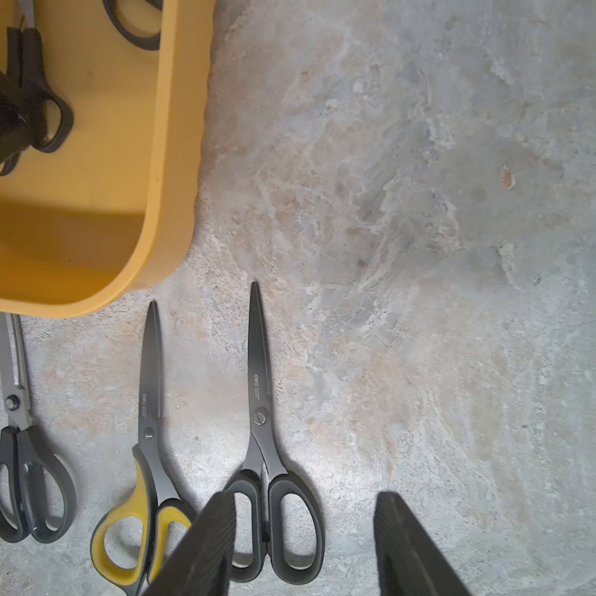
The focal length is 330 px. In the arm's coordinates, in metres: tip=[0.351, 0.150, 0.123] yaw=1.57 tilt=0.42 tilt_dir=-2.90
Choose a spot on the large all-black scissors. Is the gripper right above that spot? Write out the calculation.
Large all-black scissors: at (263, 481)
Where the gripper would land: (325, 393)
Error right in the image ≈ -0.039 m
Error up in the image ≈ -0.053 m
Image right, in the arm's axes = (cos(yaw), sin(yaw)) = (cos(1.57), sin(1.57)) = (0.001, 1.000)
Image up, in the arm's axes = (-sin(yaw), cos(yaw)) = (-1.000, 0.001)
Move = error right · image right + error up · image up = -0.039 · (0.001, 1.000) + (-0.053) · (-1.000, 0.001) = (0.053, -0.039) m
Goal = tip + move = (0.351, 0.150) + (0.053, -0.039) = (0.404, 0.111) m
Distance to move = √(0.053² + (-0.039)²) = 0.066 m
Lined up (within 0.02 m)? 0.066 ≥ 0.02, so no
